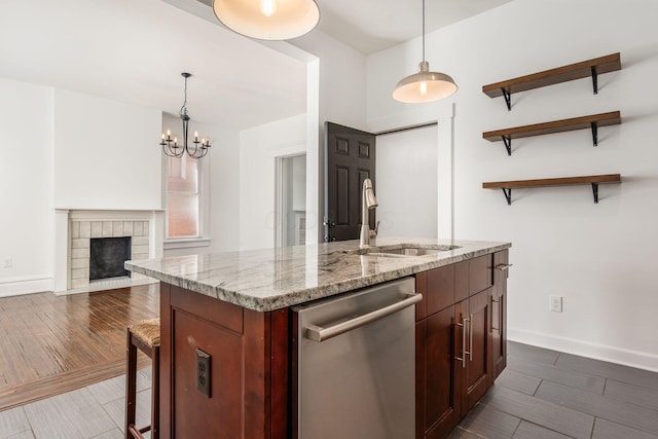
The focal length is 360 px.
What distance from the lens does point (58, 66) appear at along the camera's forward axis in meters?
3.99

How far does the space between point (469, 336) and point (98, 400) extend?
209 centimetres

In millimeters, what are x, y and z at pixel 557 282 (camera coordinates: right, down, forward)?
(1827, 501, 2900)

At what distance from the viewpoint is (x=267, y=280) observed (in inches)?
40.9

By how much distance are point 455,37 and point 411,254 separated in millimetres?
2339

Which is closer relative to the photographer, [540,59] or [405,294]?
[405,294]

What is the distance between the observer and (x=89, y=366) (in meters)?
2.52

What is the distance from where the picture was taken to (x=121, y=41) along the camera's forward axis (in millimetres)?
3402

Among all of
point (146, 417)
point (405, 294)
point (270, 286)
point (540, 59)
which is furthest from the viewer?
point (540, 59)

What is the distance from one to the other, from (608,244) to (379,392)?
2422 mm

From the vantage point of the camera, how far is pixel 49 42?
3457 millimetres

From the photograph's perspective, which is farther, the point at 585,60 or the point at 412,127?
the point at 412,127

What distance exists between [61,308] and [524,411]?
4483 mm

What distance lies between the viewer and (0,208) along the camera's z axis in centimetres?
444

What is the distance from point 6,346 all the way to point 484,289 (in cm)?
354

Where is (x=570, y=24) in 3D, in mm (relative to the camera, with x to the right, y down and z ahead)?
(1865, -1511, 2811)

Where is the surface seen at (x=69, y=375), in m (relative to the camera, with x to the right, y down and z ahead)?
(-1.70, 1.02, 2.38)

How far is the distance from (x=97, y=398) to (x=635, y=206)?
12.1ft

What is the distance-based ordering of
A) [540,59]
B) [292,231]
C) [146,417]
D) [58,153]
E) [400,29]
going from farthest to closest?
[292,231]
[58,153]
[400,29]
[540,59]
[146,417]

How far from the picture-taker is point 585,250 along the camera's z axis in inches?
109

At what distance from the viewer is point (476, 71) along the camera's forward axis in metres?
3.29

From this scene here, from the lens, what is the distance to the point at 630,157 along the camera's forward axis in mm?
2553
